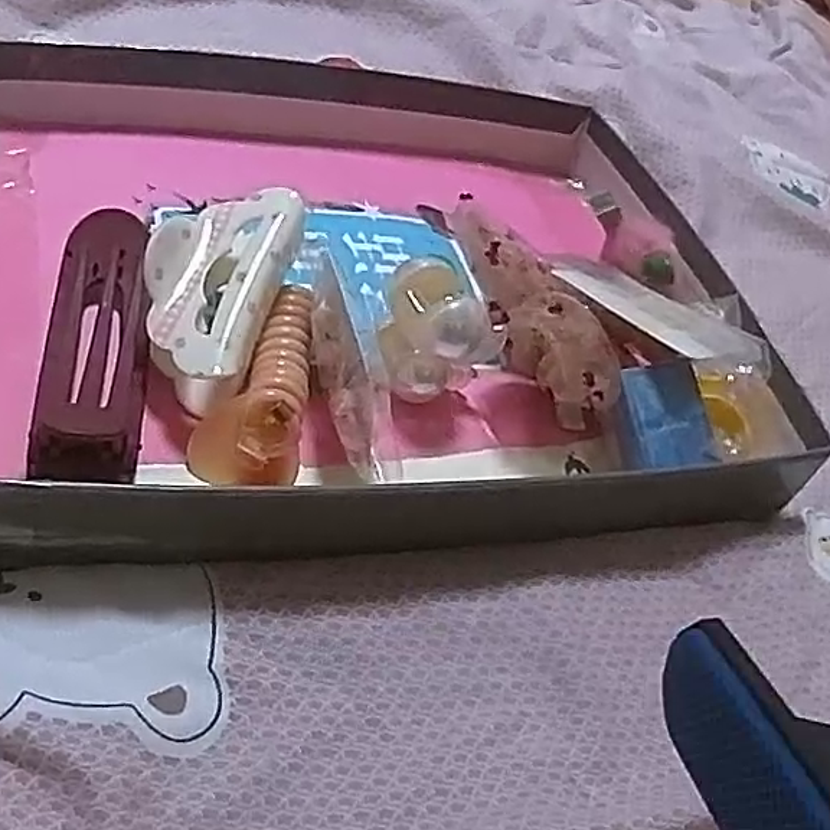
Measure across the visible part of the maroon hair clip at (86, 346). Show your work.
Real size ≈ 3.2 cm
Endpoints: (46, 341), (145, 354)
Apparent size = √((145 − 46)² + (354 − 341)²) = 100 px
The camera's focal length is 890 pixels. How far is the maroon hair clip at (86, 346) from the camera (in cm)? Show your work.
Depth = focal length × real size ÷ apparent size = 890 × 3.2 ÷ 100 = 28.5 cm
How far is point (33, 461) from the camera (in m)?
0.237
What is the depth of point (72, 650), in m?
0.207
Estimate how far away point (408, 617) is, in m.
0.235
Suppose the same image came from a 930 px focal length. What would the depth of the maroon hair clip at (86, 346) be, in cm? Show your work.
Depth = focal length × real size ÷ apparent size = 930 × 3.2 ÷ 100 = 29.8 cm
